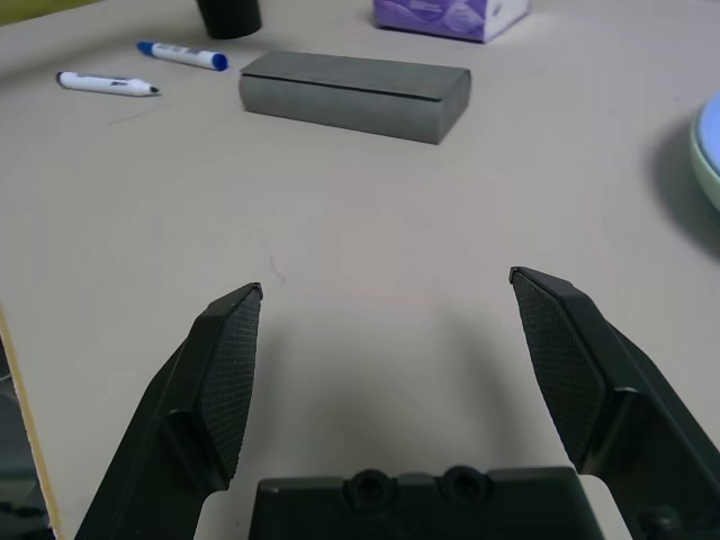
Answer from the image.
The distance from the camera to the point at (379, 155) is 27.1cm.
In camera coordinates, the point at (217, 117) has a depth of 33.3cm.
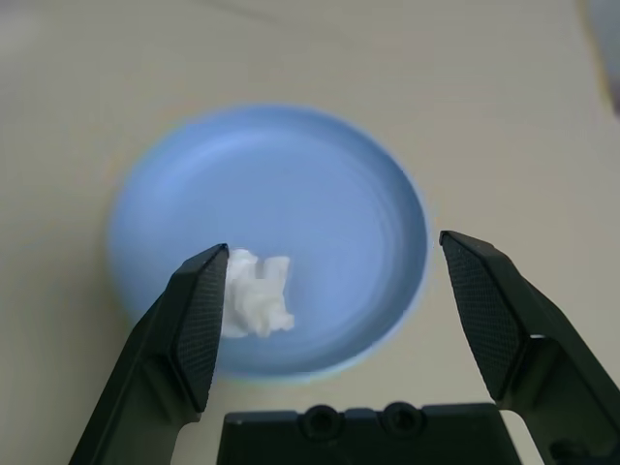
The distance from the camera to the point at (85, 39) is 32.3cm.
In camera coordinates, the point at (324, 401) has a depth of 20.5cm.
